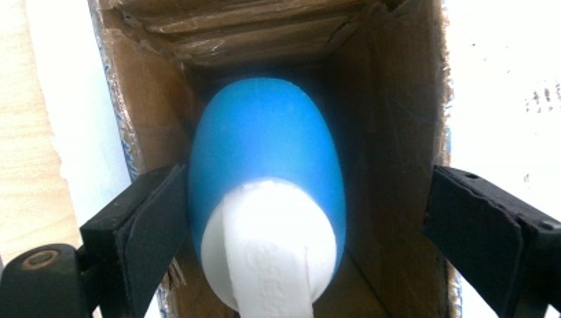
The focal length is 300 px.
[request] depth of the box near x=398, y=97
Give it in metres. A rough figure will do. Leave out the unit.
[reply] 0.12
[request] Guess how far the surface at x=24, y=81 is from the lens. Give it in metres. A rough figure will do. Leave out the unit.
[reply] 0.25
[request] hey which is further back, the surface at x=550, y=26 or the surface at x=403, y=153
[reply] surface at x=550, y=26
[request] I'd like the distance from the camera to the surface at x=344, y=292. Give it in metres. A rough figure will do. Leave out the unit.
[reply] 0.18
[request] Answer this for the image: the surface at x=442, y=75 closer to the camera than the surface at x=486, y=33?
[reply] Yes
